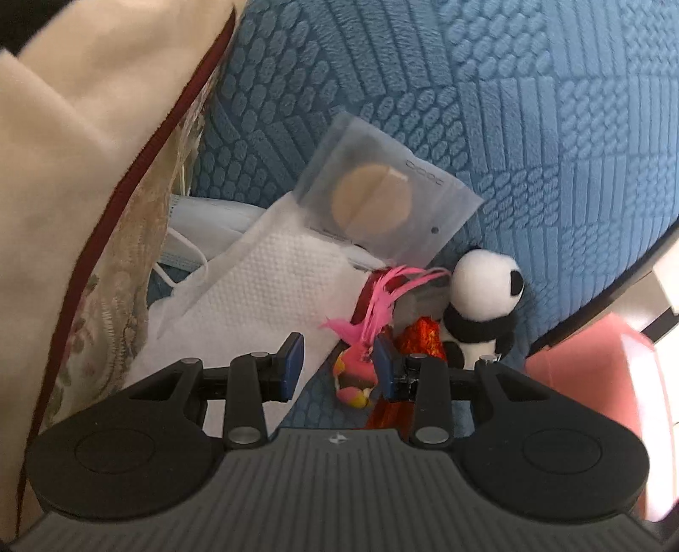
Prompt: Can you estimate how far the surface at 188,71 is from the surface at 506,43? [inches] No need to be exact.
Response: 6 inches

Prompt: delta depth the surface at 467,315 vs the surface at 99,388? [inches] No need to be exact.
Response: 4 inches

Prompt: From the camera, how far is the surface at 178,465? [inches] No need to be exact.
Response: 2 inches

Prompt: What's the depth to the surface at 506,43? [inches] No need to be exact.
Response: 5 inches

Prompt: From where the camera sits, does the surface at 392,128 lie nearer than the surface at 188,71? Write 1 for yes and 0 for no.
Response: 0

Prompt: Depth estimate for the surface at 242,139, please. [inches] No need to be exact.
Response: 6 inches

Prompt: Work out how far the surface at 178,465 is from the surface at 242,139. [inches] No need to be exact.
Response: 6 inches

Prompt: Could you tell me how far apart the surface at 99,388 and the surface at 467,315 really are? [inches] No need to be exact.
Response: 9 inches

